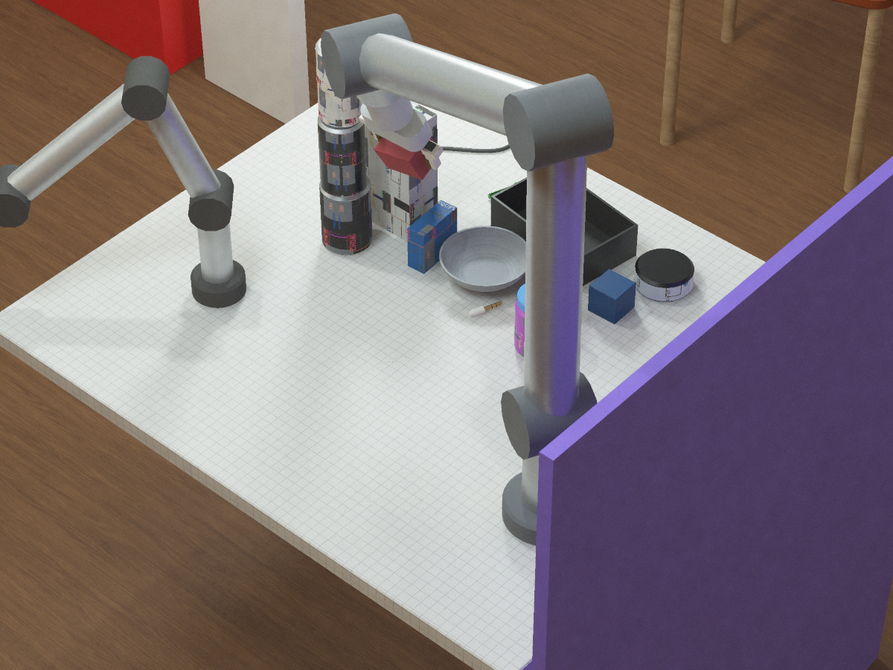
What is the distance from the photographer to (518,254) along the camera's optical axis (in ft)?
11.355

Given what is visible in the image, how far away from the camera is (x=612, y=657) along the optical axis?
116.54 inches

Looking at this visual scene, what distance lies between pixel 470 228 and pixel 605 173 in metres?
1.269

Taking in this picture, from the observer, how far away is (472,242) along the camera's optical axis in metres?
3.481

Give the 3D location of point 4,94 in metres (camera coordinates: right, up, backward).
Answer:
(-0.905, 0.493, -4.900)

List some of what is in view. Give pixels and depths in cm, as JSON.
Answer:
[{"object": "can", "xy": [341, 159], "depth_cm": 336.0}, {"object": "plug", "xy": [483, 309], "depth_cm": 338.5}]

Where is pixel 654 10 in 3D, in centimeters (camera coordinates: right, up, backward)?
(44.5, 69.5, -511.4)

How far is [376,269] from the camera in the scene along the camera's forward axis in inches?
136.38

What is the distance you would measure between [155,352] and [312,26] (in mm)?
1869

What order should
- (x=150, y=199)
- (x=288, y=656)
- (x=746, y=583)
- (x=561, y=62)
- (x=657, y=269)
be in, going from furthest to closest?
(x=561, y=62) > (x=150, y=199) > (x=288, y=656) > (x=657, y=269) > (x=746, y=583)

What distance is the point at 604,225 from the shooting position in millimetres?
3509

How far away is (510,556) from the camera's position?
305.4 cm

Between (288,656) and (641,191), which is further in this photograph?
(641,191)

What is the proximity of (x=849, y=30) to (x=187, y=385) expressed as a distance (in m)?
2.258

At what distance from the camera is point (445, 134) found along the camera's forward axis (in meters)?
3.698

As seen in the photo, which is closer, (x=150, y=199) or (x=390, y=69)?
(x=390, y=69)

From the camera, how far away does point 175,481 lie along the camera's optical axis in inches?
161.05

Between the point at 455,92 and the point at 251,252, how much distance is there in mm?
769
